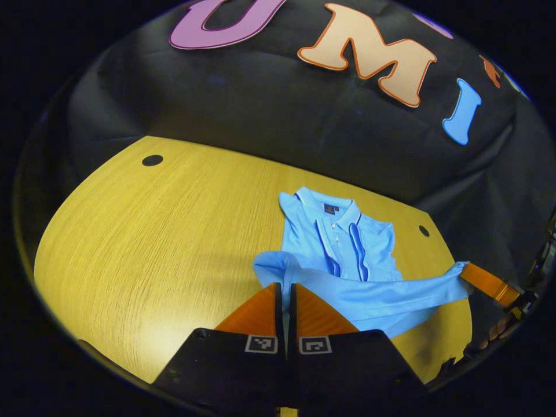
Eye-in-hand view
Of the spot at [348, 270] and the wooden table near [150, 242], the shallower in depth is the wooden table near [150, 242].
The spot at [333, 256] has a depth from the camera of 267 mm.
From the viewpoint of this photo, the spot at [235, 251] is 256 mm away.
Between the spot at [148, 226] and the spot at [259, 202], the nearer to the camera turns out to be the spot at [148, 226].
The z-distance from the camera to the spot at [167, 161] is 370 mm.
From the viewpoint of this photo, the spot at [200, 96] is 345 mm away.
